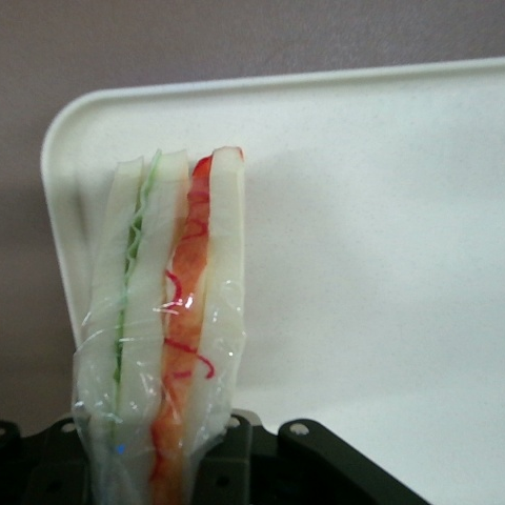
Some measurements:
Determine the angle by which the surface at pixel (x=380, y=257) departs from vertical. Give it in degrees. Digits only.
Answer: 90
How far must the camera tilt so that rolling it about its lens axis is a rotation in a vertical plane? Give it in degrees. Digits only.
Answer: 74
